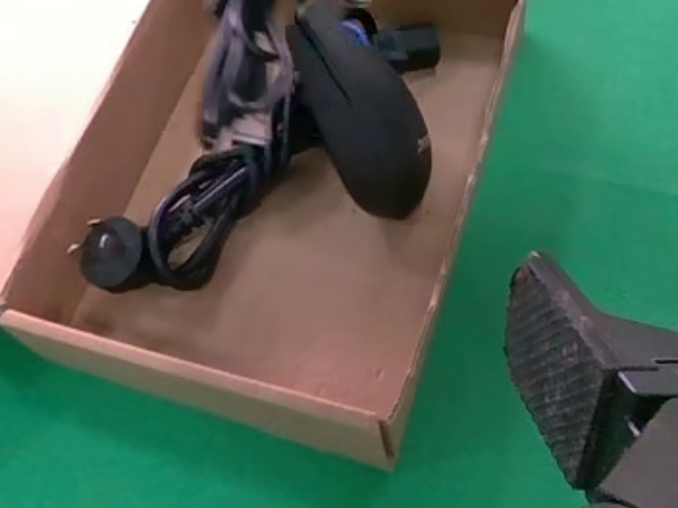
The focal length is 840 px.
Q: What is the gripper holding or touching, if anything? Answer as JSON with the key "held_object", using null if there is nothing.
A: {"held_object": null}
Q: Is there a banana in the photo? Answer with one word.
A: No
Q: How far away from the viewer does the box near x=199, y=372 sit?
A: 0.337 metres
Q: What is the depth value of the surface at x=156, y=37?
A: 0.434 metres
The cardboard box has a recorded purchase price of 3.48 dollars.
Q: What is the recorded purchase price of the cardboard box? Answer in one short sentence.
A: The cardboard box's recorded purchase price is 3.48 dollars.
Q: Can you tell how far the black mouse near x=363, y=110 is from the camera?
A: 0.356 metres
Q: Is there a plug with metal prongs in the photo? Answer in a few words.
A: Yes, there is.
